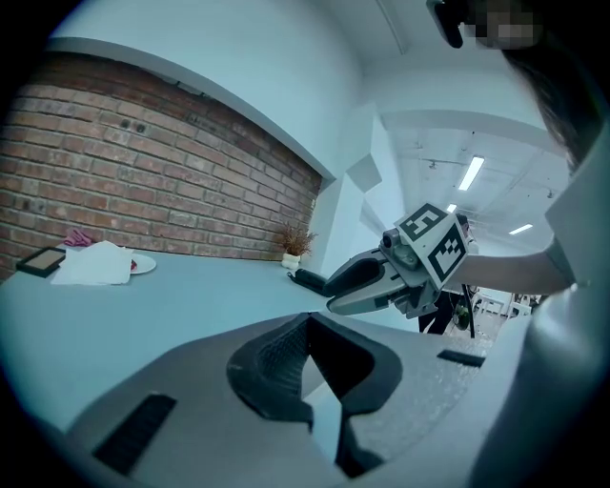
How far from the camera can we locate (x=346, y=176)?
983mm

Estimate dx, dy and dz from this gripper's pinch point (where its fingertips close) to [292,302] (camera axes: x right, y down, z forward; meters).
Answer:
(-0.052, 0.129, 0.310)

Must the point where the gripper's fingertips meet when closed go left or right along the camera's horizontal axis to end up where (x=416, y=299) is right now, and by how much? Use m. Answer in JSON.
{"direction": "right", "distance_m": 0.133}

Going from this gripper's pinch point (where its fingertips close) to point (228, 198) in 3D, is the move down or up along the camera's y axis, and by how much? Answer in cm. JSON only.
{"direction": "up", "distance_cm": 26.0}

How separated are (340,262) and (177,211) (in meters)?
1.114

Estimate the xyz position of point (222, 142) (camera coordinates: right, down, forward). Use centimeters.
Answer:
(-37.4, -45.0, 51.3)

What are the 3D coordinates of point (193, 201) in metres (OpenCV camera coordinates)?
(-0.467, -0.172, 0.497)

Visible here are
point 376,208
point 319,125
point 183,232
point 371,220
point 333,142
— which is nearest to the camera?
point 183,232

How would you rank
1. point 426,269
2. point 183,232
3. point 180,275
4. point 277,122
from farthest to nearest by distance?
1. point 277,122
2. point 183,232
3. point 180,275
4. point 426,269

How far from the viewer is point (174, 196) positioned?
436 millimetres

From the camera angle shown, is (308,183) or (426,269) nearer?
(426,269)

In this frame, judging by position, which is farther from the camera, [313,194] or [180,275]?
[313,194]

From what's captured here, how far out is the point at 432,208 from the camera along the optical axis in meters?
0.148

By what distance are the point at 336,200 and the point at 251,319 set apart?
897 millimetres

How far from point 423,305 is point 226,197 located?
74.8 cm

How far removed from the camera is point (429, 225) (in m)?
0.137

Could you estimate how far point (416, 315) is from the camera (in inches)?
6.84

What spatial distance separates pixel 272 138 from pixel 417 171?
3.488 m

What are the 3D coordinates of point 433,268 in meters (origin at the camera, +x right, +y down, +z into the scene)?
(0.133, 0.027, 0.121)

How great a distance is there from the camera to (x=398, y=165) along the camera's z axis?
2.603m

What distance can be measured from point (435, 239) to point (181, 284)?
1.683 ft

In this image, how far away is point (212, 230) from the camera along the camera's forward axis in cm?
58.3

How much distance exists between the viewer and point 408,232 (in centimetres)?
16.0

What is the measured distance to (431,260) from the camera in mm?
121

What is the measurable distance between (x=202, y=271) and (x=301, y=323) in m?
0.493

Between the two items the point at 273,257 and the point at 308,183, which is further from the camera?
the point at 308,183

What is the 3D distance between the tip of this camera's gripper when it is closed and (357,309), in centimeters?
9.1
